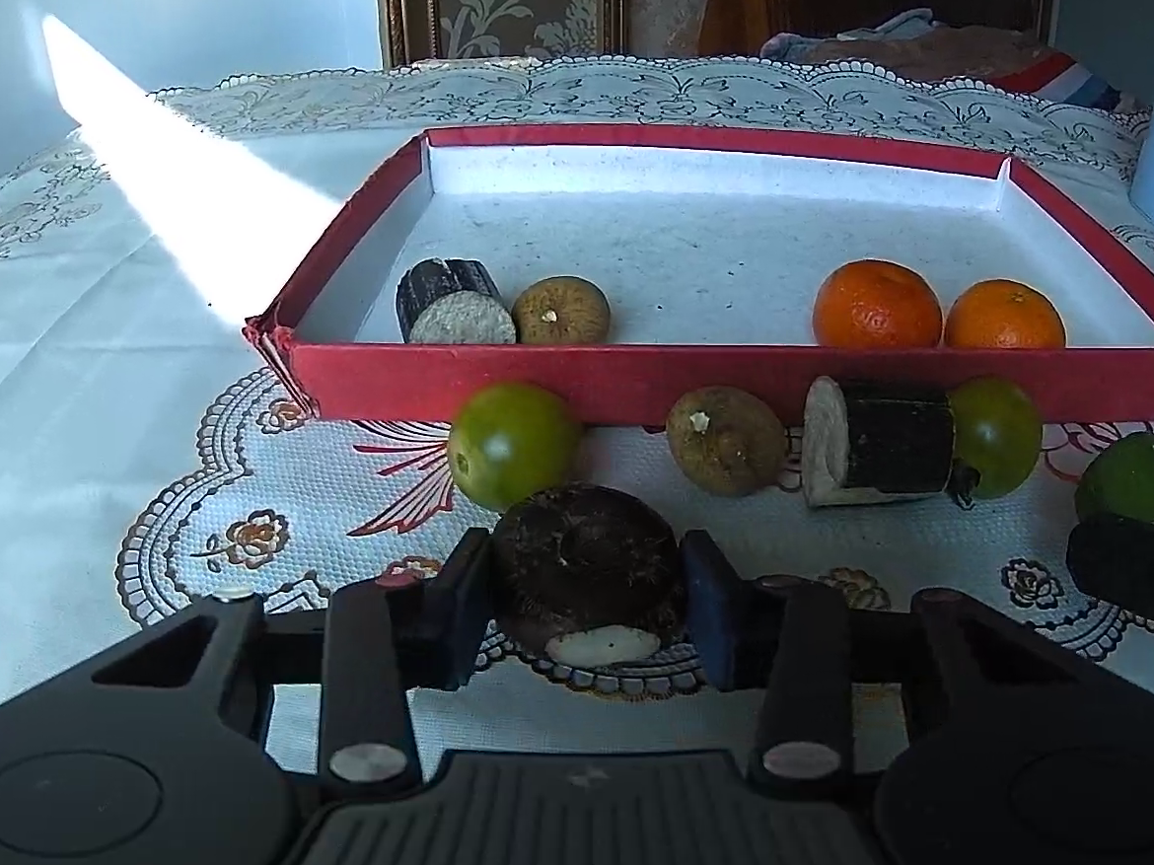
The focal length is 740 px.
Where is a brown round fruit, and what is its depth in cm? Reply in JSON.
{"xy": [558, 311], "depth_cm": 22.1}
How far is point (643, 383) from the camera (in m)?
0.195
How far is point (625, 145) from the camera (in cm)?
34.5
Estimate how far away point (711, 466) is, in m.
0.181
